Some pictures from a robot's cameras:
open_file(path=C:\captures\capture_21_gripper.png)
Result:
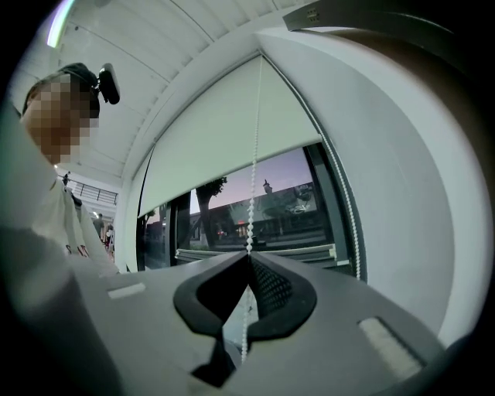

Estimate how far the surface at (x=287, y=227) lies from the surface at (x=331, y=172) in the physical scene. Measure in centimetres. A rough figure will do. 22
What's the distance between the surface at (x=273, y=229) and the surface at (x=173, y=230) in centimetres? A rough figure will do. 61
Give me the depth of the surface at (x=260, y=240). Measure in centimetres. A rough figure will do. 40
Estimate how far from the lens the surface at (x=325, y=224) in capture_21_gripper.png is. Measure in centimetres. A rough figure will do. 31
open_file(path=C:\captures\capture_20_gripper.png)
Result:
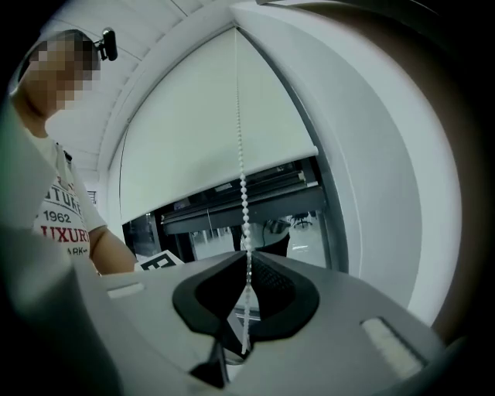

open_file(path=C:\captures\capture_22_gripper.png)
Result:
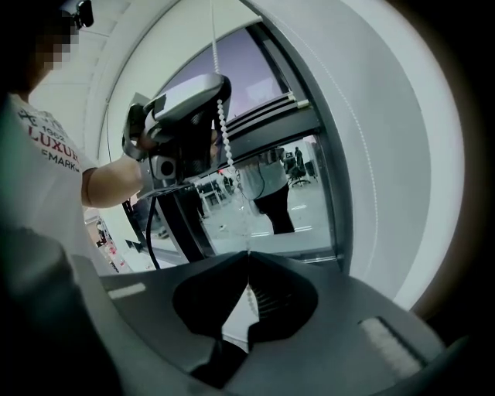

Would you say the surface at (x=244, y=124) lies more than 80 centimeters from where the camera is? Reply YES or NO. NO
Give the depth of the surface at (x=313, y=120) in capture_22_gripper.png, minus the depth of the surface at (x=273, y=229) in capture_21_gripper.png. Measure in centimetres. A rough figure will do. -10
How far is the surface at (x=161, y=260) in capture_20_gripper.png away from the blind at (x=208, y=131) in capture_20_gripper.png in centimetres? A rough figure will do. 40
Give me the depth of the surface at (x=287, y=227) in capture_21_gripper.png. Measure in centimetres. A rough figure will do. 37
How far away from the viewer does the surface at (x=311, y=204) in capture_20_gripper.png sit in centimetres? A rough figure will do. 34
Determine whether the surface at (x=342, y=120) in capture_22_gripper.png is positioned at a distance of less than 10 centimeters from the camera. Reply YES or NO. NO
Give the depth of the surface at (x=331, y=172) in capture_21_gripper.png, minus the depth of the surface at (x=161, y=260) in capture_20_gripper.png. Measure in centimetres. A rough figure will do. 15
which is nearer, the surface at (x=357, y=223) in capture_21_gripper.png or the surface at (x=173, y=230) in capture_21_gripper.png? surface at (x=357, y=223) in capture_21_gripper.png
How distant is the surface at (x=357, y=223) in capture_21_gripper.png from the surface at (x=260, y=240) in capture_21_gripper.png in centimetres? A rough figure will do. 30
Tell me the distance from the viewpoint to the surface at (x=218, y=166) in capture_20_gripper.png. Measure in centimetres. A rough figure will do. 35
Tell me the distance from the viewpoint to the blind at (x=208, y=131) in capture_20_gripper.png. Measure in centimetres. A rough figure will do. 37
